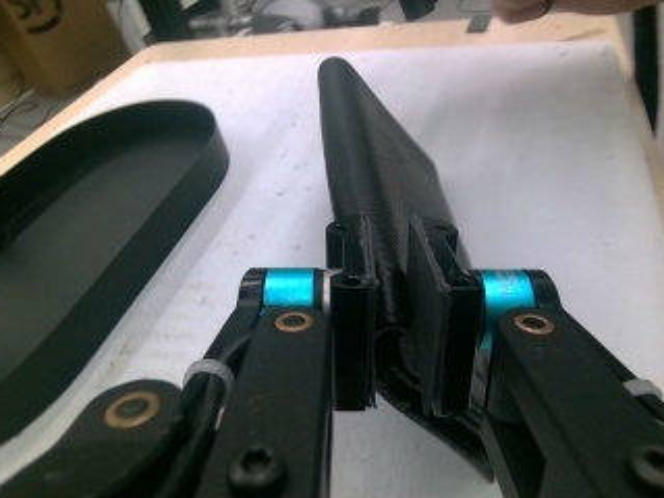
depth of pixel (x=50, y=98) (inches):
90.6
depth reading for pixel (x=633, y=175) (inches):
10.1
measured distance pixel (x=509, y=61) to pixel (x=272, y=447) (inches):
16.1
pixel (x=509, y=61) range from camera (inches):
14.9
pixel (x=106, y=239) depth (inches):
12.1
pixel (x=523, y=237) depth from viewpoint (inches):
9.4
deeper object, pixel (x=272, y=447) vs pixel (x=59, y=34):
pixel (x=59, y=34)
